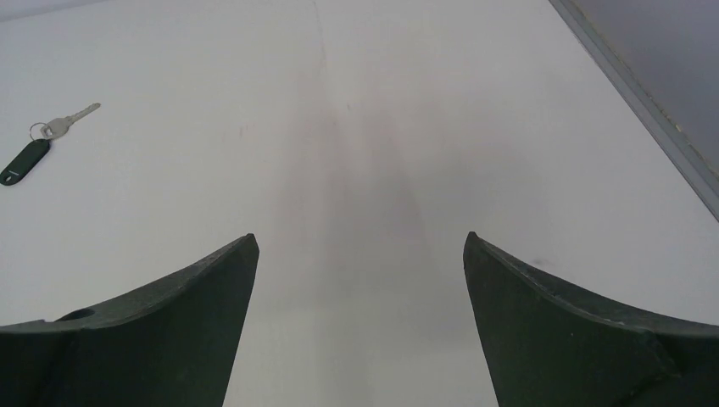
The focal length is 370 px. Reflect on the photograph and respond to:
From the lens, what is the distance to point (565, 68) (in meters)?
0.31

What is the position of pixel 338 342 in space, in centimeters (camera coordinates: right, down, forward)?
(-1.4, 8.2, 21.5)

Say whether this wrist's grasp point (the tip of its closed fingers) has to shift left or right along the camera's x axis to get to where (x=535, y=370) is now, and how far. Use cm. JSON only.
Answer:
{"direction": "right", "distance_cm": 4.4}

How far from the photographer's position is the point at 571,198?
0.25 metres

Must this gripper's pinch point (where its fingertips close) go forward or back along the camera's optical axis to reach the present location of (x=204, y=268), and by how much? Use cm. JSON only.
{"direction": "back", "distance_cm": 4.4}

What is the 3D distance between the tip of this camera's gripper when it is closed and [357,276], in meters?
0.09

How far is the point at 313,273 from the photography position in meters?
0.24

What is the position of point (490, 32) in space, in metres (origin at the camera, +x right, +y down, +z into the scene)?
(0.119, -0.160, 0.339)

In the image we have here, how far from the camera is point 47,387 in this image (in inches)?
2.14

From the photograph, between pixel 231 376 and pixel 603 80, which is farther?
pixel 603 80

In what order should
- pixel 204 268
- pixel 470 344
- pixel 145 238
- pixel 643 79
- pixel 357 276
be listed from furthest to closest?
pixel 643 79
pixel 145 238
pixel 357 276
pixel 470 344
pixel 204 268

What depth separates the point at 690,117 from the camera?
289 millimetres

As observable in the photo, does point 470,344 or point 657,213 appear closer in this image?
point 470,344

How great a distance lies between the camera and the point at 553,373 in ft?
0.26

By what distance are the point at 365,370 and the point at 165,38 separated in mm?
387

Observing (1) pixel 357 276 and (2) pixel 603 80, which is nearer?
(1) pixel 357 276

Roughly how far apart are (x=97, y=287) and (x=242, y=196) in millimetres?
114

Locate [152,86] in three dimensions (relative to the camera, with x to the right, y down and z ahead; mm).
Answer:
(-202, -112, 348)

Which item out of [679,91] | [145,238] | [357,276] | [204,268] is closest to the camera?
[204,268]

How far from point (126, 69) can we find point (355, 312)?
1.115 ft

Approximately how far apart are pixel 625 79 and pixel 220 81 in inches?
14.24

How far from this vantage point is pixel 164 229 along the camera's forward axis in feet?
0.87

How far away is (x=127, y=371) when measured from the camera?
68 millimetres

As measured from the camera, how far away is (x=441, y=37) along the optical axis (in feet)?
1.12

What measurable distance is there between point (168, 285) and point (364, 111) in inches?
9.38

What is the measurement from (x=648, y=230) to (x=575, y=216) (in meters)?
0.04

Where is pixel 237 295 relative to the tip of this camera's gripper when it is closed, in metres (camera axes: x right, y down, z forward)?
(-0.042, 0.015, -0.022)
